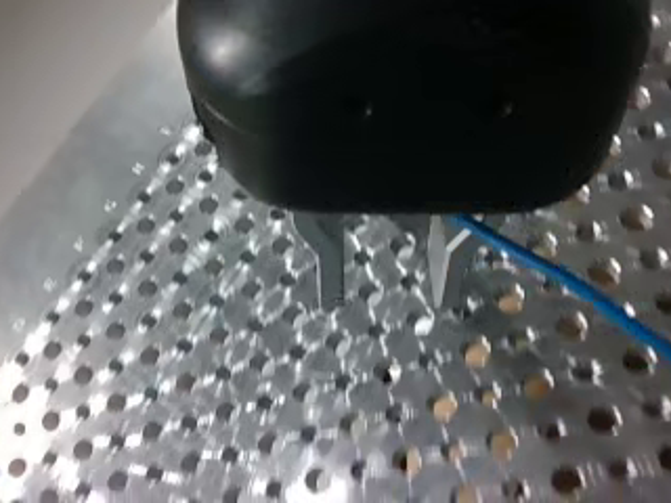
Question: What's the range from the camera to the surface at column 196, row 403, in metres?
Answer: Maybe 0.219 metres.

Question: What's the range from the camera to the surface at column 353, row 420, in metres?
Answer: Maybe 0.199 metres.

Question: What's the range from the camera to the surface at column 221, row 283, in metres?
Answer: Maybe 0.235 metres.

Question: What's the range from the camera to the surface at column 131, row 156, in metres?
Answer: Maybe 0.277 metres.

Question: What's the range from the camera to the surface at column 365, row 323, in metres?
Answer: Maybe 0.210 metres.

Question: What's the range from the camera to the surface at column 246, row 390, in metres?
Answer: Maybe 0.214 metres.

